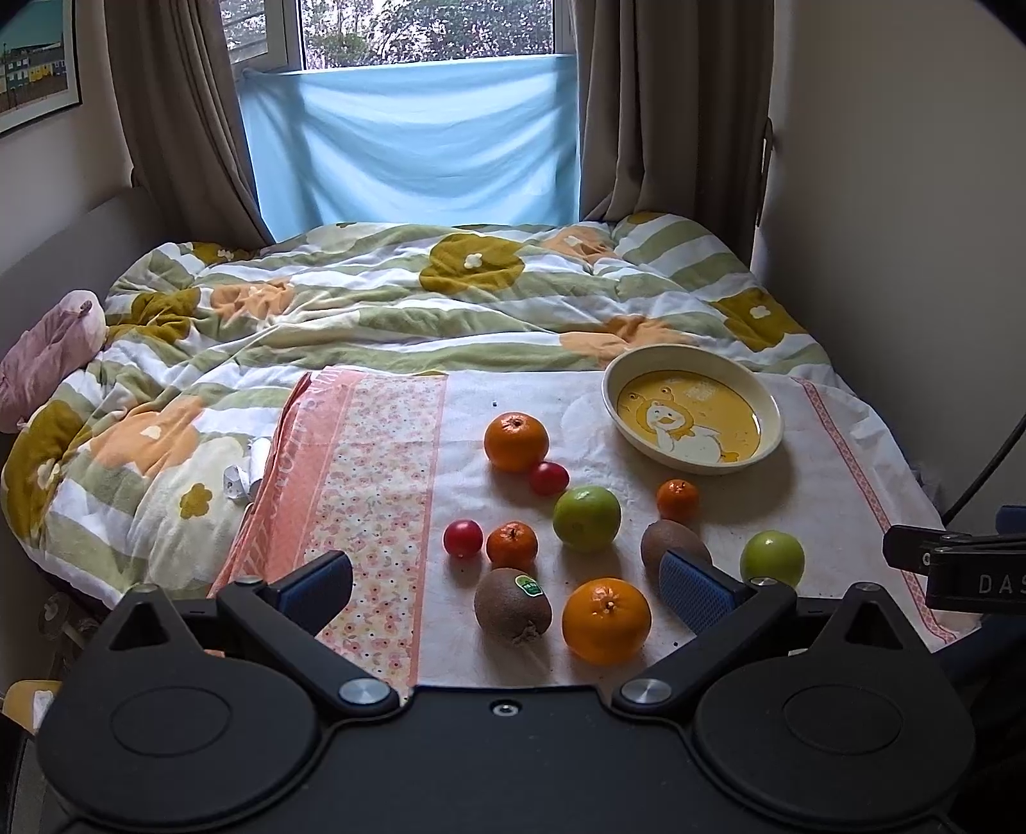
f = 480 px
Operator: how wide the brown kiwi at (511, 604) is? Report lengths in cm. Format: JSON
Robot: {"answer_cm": 5.5}
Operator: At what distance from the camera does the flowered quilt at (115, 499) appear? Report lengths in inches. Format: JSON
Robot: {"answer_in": 23.8}
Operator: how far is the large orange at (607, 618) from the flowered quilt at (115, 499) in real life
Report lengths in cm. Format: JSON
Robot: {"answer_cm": 79.1}
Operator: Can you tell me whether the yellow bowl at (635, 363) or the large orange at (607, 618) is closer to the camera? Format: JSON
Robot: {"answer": "large orange"}
